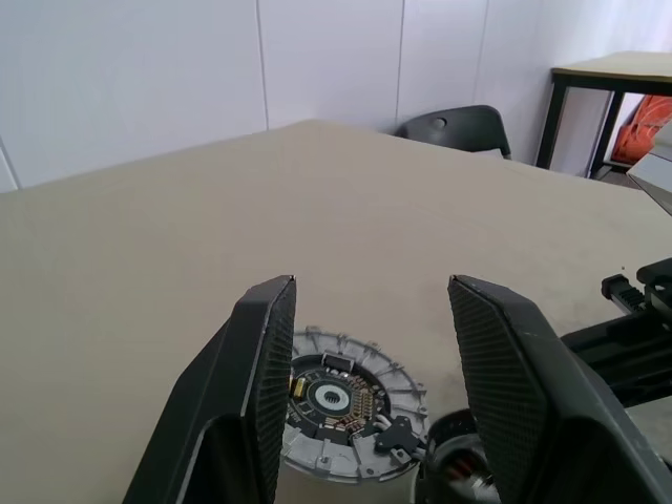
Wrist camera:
### What is the range offset of the spot at (359,465) behind the spot at (549,331), in cm? Just the number.
8.3

### Verify: the spot at (334,444) has smaller depth from the camera than the spot at (418,386). (Y/N)
Y

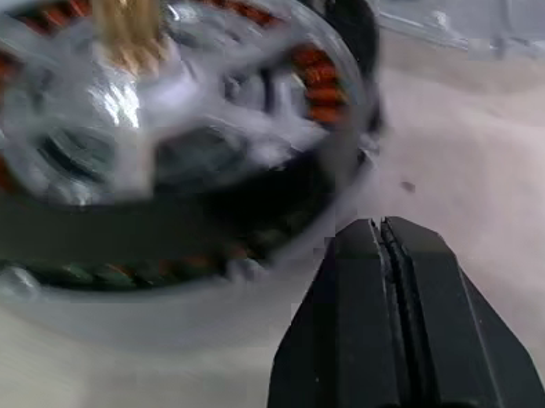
### What is the range offset of the spot at (407,166) behind the spot at (26,77), in cm? Just the number.
2.2

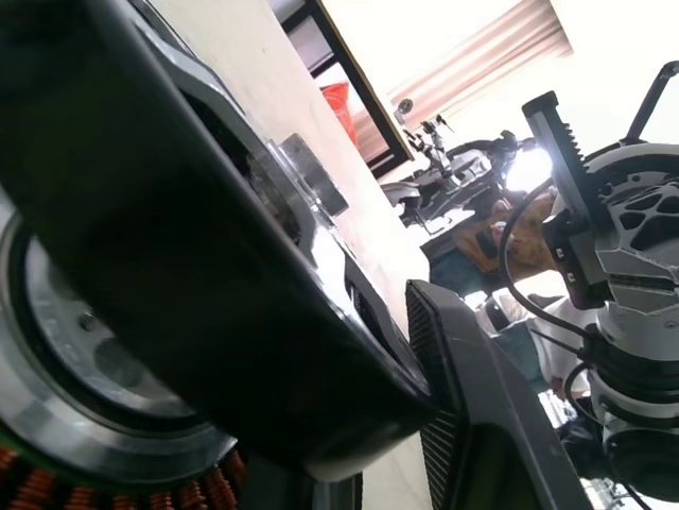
### What is the range offset of the spot at (198,473) behind the spot at (82,155), in cm? Just the number.
3.5

